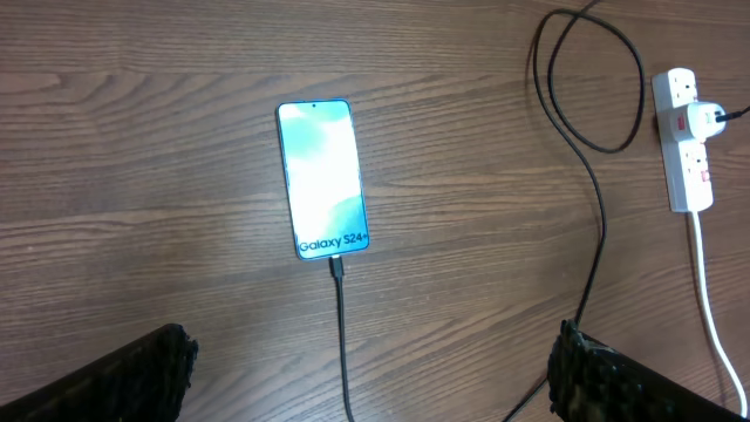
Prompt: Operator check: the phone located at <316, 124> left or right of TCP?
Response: left

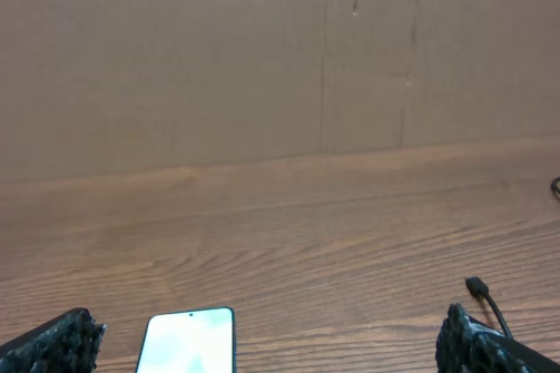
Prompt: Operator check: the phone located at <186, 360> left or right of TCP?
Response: left

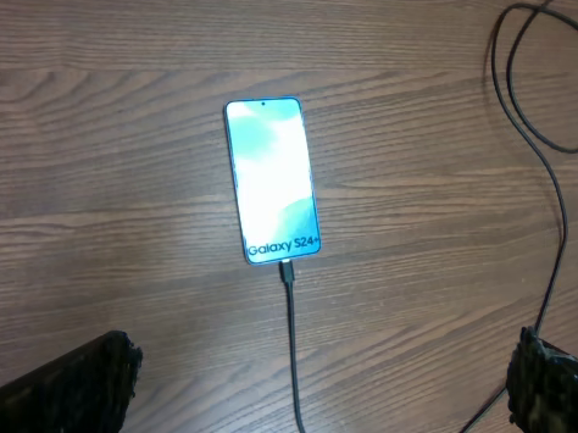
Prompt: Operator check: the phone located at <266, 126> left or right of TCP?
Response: left

